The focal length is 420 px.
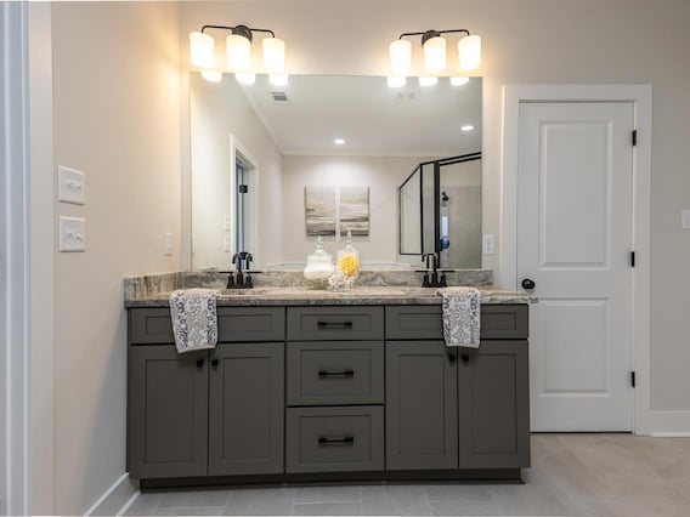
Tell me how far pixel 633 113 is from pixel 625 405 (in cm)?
175

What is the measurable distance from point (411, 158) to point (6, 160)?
74.6 inches

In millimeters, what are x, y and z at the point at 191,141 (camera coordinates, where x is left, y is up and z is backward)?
(897, 686, -2527)

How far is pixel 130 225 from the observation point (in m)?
1.94

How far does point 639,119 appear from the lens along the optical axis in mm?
2454

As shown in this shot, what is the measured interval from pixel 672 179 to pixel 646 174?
16 centimetres

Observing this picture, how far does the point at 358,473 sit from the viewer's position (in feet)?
6.58

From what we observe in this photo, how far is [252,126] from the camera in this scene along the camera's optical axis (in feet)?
8.47

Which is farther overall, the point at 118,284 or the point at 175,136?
the point at 175,136

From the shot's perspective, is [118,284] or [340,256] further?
[340,256]

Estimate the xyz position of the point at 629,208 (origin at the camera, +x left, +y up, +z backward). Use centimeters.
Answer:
(-170, 30, -247)

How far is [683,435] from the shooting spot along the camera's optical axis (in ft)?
8.00

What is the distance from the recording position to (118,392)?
73.4 inches

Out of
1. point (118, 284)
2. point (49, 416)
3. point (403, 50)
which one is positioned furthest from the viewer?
point (403, 50)

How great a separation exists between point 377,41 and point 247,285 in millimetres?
1622

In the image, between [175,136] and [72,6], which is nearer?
[72,6]

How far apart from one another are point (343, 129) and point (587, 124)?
57.6 inches

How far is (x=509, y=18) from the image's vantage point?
97.2 inches

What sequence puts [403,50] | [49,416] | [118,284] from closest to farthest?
[49,416], [118,284], [403,50]

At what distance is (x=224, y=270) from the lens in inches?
100

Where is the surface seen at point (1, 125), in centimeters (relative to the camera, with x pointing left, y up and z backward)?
(102, 40, -131)

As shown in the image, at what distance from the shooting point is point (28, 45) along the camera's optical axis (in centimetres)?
132

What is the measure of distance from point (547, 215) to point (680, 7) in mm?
1462
